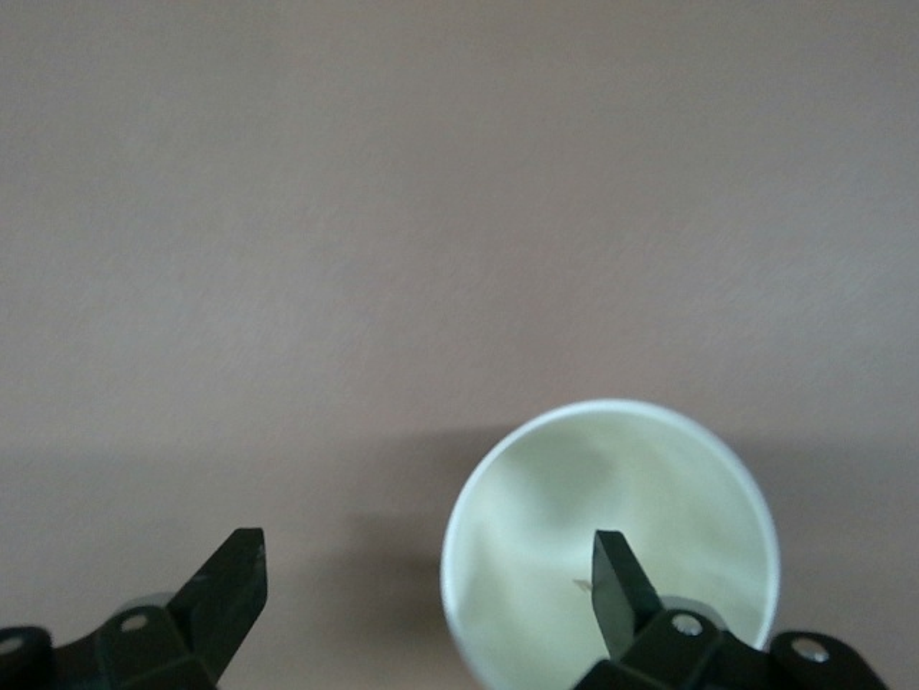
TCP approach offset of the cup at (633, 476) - 4.2 centimeters.
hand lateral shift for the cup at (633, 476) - Right 7.3 centimeters.
